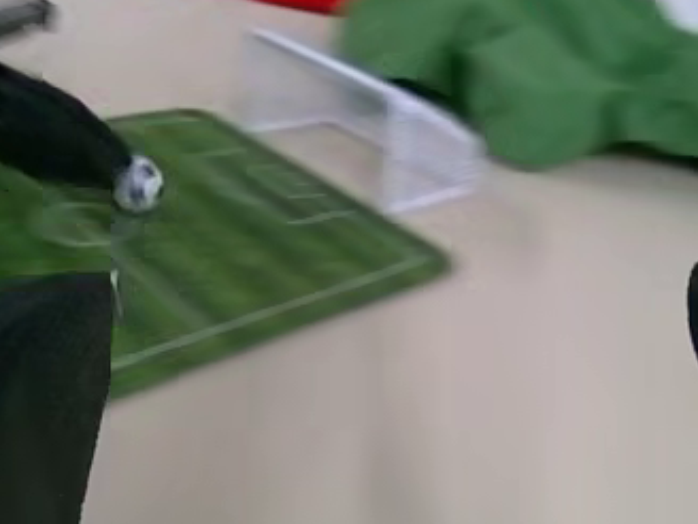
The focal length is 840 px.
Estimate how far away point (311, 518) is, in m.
0.213
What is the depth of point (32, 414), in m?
0.075
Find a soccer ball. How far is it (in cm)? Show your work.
Position in the image: (137, 186)
Edge pixels: (127, 209), (151, 161)
Span in the image = sqrt((151 - 127)^2 + (209 - 161)^2) = 54 px
True span ≈ 2.0 cm
Depth = focal length * true span / span in the image = 840 * 2.0 / 54 = 31.1 cm
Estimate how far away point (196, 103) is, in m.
0.477
